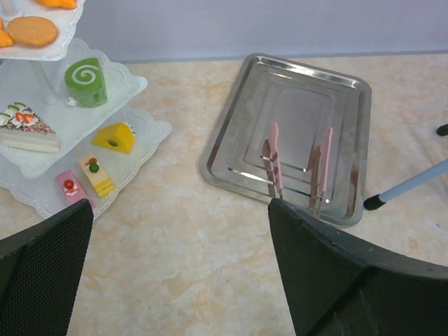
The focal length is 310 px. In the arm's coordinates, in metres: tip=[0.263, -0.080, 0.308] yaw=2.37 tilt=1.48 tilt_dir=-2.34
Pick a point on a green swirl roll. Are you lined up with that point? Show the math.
Green swirl roll: at (85, 80)
Going straight down, the gripper lands at: (178, 313)
Offset right in the image ≈ -0.121 m
Offset up in the image ≈ 0.241 m
Image right, in the arm's axes = (cos(yaw), sin(yaw)) = (cos(2.37), sin(2.37)) = (-0.717, 0.697)
Image up, in the arm's axes = (-sin(yaw), cos(yaw)) = (-0.697, -0.717)
Move = offset right × image right + offset up × image up = -0.121 × (-0.717, 0.697) + 0.241 × (-0.697, -0.717) = (-0.081, -0.257) m
Target = tip + move = (0.263, -0.080) + (-0.081, -0.257) = (0.182, -0.337) m
Length of the move = √((-0.081)² + (-0.257)²) = 0.269 m
Lined up (within 0.02 m)? 0.269 ≥ 0.02, so no
